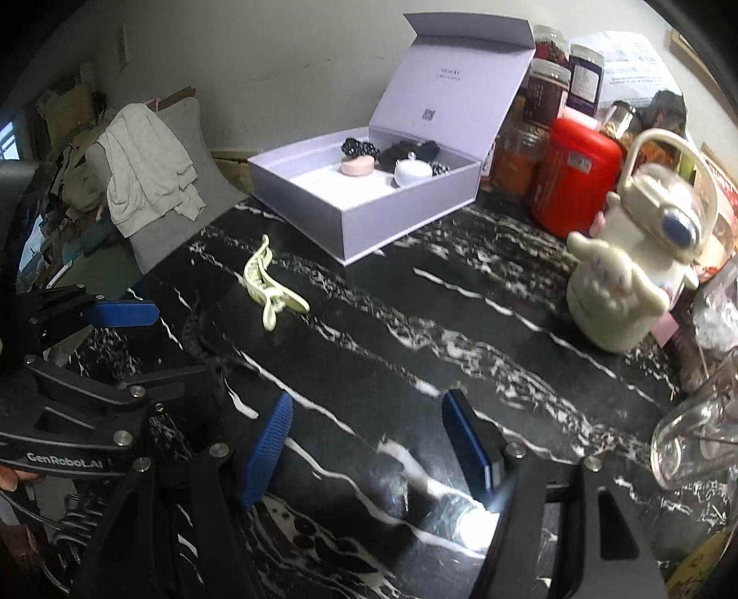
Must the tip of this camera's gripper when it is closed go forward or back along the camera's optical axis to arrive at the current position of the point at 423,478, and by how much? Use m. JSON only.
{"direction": "forward", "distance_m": 0.019}

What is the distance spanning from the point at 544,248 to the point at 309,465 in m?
0.33

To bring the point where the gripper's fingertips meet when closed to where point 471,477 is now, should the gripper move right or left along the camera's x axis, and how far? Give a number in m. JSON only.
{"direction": "right", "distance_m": 0.031}

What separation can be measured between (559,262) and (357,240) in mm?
236

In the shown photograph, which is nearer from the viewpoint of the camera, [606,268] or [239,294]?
[606,268]

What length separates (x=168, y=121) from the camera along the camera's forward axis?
602 millimetres

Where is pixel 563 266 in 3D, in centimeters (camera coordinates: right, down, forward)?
(23.0, -6.1, 27.0)

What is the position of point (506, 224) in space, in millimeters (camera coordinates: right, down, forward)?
(179, -121, 318)

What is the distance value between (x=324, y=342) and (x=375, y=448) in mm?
87

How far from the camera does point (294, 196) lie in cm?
27.0

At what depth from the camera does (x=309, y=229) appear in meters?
0.28

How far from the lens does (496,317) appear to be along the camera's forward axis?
224 mm

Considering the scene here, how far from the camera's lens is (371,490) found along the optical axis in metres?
0.14

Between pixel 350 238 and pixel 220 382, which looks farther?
pixel 350 238

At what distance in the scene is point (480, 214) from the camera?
1.080ft

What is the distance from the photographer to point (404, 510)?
0.14 meters

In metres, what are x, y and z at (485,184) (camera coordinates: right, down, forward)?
(0.184, -0.207, 0.377)

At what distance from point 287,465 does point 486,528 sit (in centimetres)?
12.9

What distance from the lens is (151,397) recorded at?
9.3 cm

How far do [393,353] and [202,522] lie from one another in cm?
17.1

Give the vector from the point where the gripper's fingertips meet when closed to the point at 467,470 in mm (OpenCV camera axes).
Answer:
(31, 11, -53)

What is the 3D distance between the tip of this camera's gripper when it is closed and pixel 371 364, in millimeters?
70

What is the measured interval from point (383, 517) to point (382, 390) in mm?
84

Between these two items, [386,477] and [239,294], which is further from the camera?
[239,294]

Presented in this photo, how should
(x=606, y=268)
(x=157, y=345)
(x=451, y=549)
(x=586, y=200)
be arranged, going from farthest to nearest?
(x=586, y=200), (x=157, y=345), (x=606, y=268), (x=451, y=549)

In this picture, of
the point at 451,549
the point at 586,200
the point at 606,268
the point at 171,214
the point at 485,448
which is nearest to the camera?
the point at 485,448

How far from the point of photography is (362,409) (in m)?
0.18
